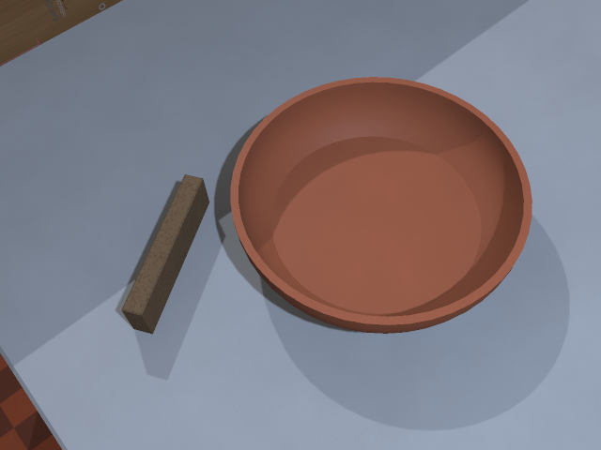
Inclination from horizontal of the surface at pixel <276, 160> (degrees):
50 degrees
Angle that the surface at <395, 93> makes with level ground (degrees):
84 degrees
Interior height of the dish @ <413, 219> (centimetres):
2.8 cm
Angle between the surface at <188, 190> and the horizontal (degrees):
0 degrees
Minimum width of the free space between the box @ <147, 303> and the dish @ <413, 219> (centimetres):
1.8 cm
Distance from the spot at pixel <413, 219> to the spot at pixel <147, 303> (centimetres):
13.6 cm
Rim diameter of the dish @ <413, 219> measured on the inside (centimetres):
13.2 cm
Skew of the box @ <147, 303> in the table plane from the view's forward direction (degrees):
19 degrees
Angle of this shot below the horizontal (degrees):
58 degrees
